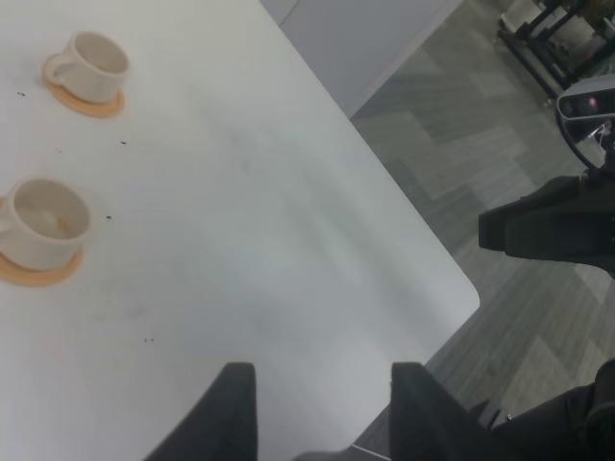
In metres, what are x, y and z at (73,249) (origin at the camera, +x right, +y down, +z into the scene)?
(-0.161, 0.014, 0.407)

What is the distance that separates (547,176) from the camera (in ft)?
10.867

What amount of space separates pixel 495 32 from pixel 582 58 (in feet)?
2.647

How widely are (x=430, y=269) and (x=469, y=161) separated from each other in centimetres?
217.0

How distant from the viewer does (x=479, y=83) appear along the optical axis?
11.315ft

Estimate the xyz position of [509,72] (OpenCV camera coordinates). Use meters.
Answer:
(1.348, -1.038, 3.907)

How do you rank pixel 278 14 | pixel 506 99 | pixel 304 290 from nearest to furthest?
pixel 304 290
pixel 278 14
pixel 506 99

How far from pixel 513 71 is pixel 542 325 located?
85.97 inches

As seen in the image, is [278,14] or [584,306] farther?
[584,306]

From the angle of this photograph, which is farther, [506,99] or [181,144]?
[506,99]

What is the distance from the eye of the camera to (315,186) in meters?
0.701

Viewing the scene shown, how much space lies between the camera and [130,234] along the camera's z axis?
1.627ft

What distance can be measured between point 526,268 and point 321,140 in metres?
2.057

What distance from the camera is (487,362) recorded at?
6.641 feet

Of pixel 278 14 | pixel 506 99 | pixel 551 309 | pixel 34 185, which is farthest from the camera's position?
pixel 506 99

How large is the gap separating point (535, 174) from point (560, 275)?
27.96 inches

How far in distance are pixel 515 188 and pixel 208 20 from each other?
2497 mm

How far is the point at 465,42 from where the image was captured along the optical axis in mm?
3684

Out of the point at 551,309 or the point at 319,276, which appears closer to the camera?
the point at 319,276

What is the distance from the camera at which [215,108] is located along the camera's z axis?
0.665 metres

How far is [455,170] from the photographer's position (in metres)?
2.670

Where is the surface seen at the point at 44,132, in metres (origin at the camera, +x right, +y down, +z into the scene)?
(-0.223, -0.083, 0.502)

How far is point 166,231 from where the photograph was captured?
0.523 meters
